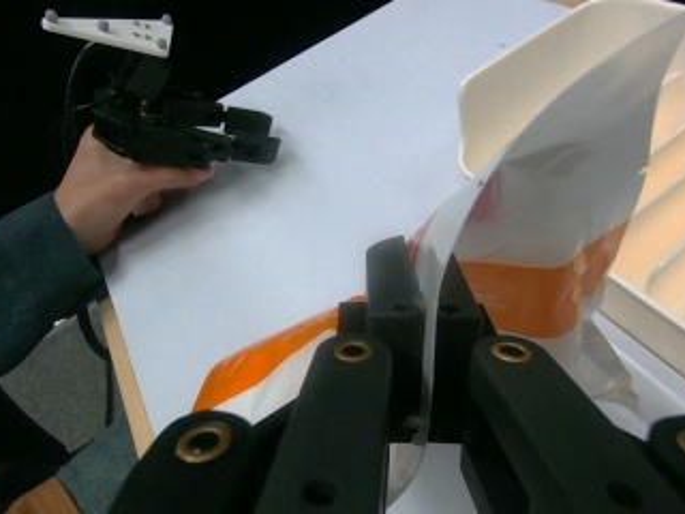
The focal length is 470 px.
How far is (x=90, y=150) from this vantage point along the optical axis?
35.0cm

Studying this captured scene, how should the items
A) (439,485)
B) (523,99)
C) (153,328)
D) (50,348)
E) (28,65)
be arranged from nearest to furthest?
(439,485) → (523,99) → (153,328) → (28,65) → (50,348)

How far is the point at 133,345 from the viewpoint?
1.114 feet

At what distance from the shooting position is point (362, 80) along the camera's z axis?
0.470m

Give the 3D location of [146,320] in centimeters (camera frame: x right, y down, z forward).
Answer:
(-14.5, 4.7, 35.0)

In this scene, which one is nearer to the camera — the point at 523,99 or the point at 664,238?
the point at 664,238

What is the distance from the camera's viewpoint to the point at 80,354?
4.097 feet

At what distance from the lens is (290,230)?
0.366 m

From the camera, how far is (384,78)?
46.1 centimetres

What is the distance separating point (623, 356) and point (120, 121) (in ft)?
1.135

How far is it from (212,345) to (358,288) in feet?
0.347

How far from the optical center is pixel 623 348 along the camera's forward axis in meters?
0.239

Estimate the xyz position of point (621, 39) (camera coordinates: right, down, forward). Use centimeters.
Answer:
(17.7, -13.8, 28.6)

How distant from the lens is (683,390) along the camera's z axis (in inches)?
8.63

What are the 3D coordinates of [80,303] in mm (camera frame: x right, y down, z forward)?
(-211, 37, 381)

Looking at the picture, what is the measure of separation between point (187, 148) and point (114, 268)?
129 mm

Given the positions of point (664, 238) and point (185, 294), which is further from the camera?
point (185, 294)

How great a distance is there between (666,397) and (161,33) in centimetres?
37.0

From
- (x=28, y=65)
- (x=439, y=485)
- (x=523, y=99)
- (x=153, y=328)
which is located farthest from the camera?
(x=28, y=65)

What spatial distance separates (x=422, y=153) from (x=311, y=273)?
13.8cm

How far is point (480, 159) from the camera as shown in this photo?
29.0 centimetres

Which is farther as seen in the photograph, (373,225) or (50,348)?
(50,348)

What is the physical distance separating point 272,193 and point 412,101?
15.4cm
